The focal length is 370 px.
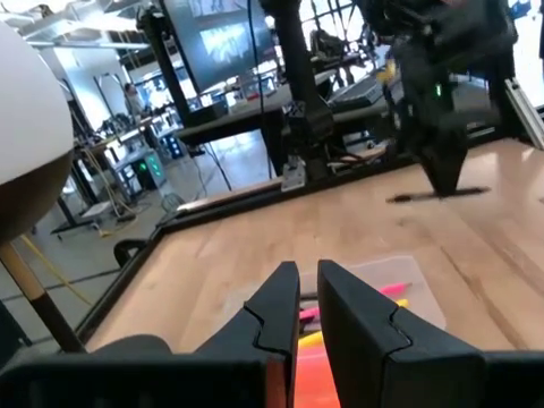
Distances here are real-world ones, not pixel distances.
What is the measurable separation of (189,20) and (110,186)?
3799mm

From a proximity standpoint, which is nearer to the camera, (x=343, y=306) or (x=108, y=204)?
(x=343, y=306)

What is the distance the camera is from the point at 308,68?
67.0 cm

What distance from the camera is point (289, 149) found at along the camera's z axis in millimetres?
755

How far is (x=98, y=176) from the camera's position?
4.50 metres

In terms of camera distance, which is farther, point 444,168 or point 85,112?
point 85,112

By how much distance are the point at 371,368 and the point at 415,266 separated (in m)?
0.39

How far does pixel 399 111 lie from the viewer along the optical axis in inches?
18.07

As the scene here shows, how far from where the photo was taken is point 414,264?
422 millimetres

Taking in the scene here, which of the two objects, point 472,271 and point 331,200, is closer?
point 472,271

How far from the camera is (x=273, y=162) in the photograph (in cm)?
118.6

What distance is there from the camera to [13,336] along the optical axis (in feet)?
7.58

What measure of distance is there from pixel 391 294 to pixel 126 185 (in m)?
4.68

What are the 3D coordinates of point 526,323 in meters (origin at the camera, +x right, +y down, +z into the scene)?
(0.220, 0.103, 0.314)

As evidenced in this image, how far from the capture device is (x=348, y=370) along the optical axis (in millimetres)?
78

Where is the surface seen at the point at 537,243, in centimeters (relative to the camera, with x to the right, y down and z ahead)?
(29.2, 4.3, 39.9)

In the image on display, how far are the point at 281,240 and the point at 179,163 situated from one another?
15.315 feet
